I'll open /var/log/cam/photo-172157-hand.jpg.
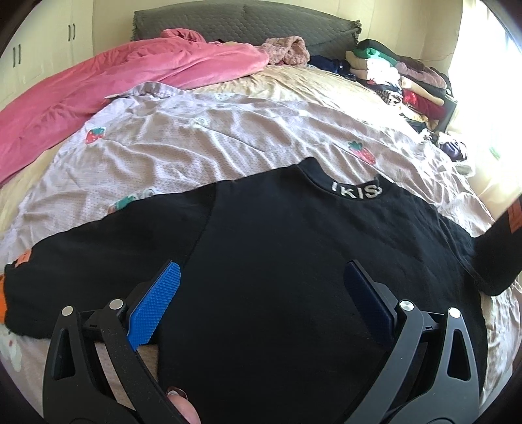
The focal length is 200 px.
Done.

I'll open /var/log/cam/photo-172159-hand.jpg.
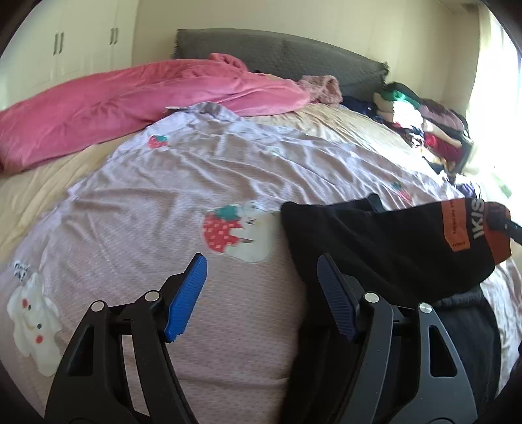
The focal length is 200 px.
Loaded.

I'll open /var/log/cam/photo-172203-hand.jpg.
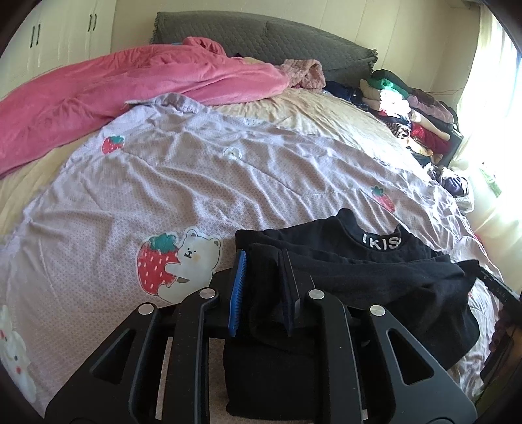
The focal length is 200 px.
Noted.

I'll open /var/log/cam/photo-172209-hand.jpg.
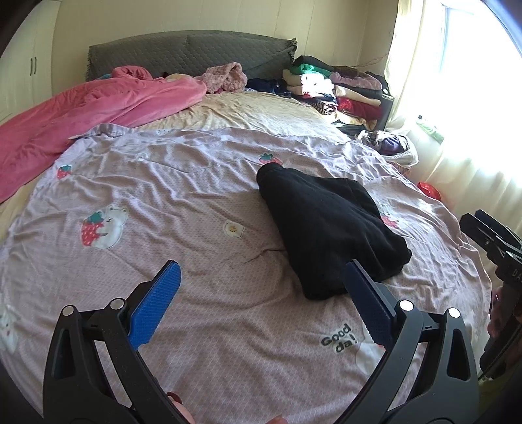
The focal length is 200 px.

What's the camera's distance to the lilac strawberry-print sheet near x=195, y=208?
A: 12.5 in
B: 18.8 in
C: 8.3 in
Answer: A
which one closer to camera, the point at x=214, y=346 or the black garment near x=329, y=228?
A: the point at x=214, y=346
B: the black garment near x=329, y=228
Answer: A
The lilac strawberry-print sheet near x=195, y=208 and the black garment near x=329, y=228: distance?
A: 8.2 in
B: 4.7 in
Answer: A
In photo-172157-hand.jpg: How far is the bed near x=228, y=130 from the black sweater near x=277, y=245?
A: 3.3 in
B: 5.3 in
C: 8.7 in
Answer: C
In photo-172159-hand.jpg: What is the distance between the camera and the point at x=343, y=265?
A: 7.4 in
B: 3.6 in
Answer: A
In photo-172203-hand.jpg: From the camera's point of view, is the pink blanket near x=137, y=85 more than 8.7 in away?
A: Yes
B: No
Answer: A
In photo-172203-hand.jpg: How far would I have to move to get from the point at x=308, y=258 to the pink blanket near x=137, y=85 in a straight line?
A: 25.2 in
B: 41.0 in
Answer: A
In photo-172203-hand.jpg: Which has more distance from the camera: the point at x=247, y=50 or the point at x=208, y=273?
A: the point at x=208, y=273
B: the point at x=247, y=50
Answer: B
